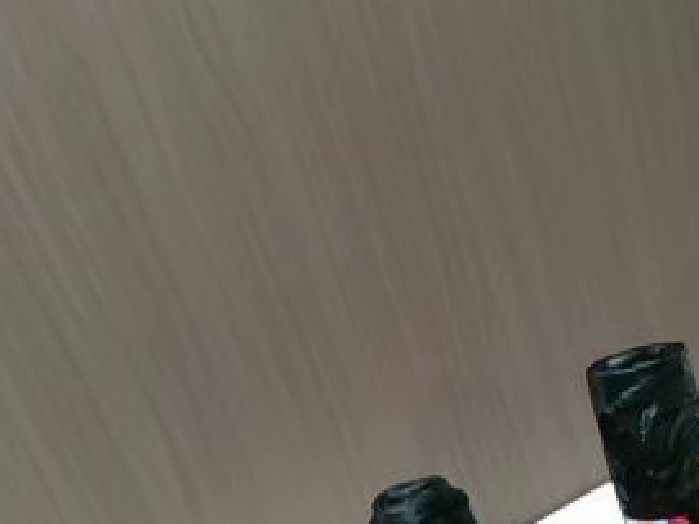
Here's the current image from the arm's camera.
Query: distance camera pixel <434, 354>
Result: 61 centimeters or so.
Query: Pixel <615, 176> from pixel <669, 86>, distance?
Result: Close to 7 centimeters.
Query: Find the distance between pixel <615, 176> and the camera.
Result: 64 centimeters or so.
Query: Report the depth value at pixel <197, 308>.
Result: It's about 55 centimeters away.
